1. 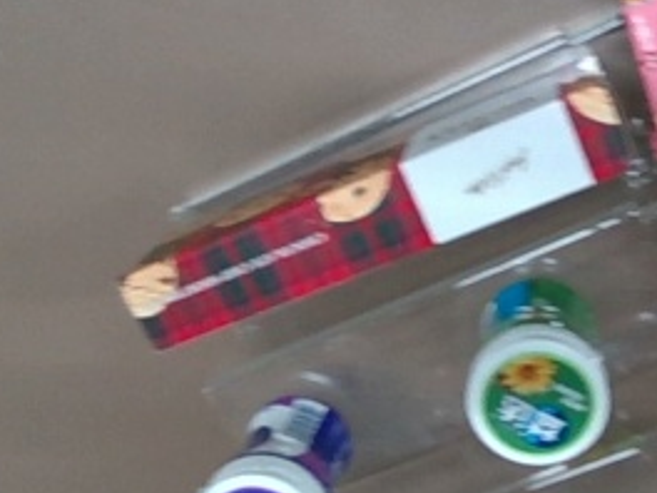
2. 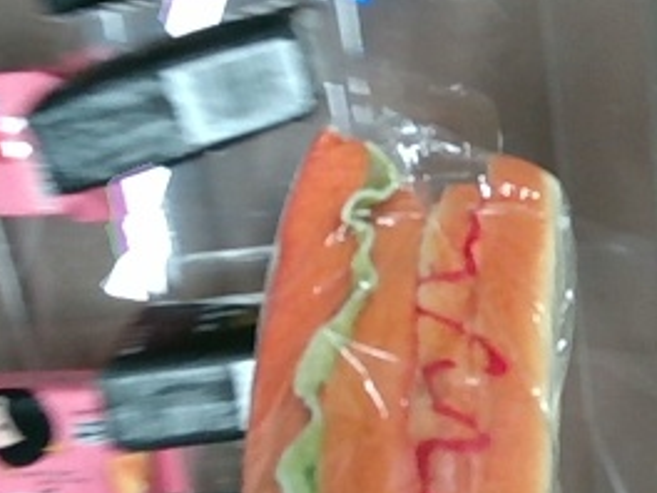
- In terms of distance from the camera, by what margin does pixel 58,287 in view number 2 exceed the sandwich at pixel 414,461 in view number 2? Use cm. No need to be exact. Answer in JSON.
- {"value_cm": 30}
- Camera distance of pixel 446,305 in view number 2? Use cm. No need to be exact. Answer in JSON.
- {"value_cm": 13}
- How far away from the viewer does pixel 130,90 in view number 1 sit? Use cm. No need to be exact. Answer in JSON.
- {"value_cm": 55}
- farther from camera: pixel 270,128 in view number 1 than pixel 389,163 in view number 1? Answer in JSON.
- {"value": true}
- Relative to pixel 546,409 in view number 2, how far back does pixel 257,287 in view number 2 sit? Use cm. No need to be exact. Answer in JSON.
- {"value_cm": 29}
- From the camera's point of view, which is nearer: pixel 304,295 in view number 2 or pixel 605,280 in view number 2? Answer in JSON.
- {"value": "pixel 304,295 in view number 2"}
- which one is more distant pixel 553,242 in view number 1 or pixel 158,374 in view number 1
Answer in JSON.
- {"value": "pixel 158,374 in view number 1"}
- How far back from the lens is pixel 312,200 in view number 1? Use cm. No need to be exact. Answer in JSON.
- {"value_cm": 43}
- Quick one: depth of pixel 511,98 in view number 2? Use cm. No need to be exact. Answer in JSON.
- {"value_cm": 38}
